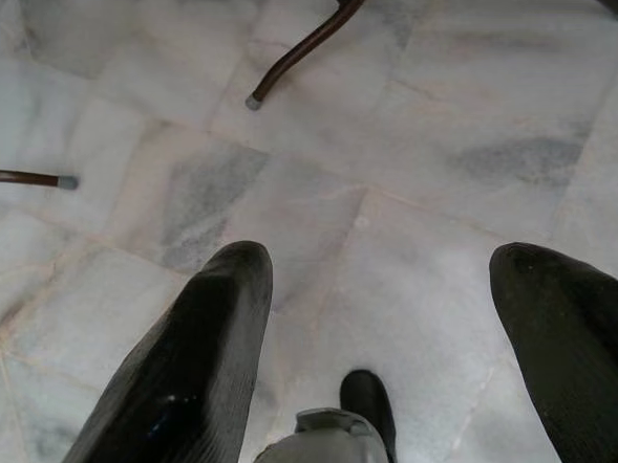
Looking at this photo, what's the depth of the spot at (273,180)? Reply in plain English.
The depth of the spot at (273,180) is 73.3 cm.

How far into the scene is the spot at (78,10), counting from the camera? Reply in plain English.
The distance from the camera to the spot at (78,10) comes out to 89.2 cm.

Depth ordering question: the spot at (396,410) in front of the spot at (200,184) relative to the camera? True or false?
True

The spot at (296,182) and the spot at (273,180): distance? Reply in plain English.
As the crow flies, the spot at (296,182) to the spot at (273,180) is 4.2 cm.

between the spot at (296,182) and the spot at (423,379) which is further from camera
Reply in plain English.
Of the two, the spot at (296,182) and the spot at (423,379), the farther is the spot at (296,182).

How far away from the viewer does the spot at (582,271) sit? Reply in plain English.
The spot at (582,271) has a depth from the camera of 7.3 cm.

In the actual world, the spot at (396,410) is how far from the spot at (78,10)? Reply in plain English.
Measured in 3D, the distance from the spot at (396,410) to the spot at (78,10) is 100.0 cm.

